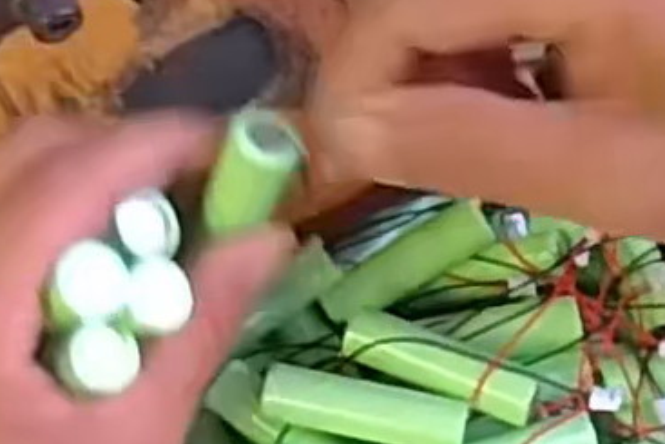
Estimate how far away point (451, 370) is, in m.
0.28
